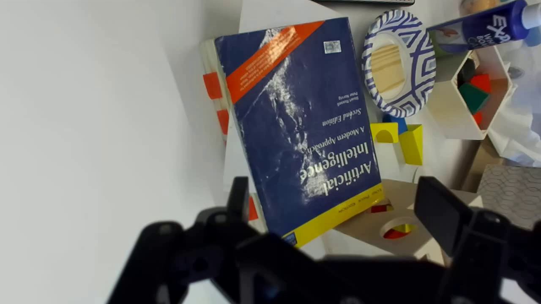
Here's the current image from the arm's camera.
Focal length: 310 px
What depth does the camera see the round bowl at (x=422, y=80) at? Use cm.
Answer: The depth is 48.7 cm.
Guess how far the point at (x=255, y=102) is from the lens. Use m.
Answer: The point at (x=255, y=102) sits about 0.323 m away.
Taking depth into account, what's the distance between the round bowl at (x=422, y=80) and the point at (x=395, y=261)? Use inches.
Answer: Around 18.2 in, point to point.
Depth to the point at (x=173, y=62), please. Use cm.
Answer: Looks like 32.8 cm.
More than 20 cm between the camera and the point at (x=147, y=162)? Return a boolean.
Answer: True
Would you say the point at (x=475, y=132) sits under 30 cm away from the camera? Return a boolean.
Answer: False
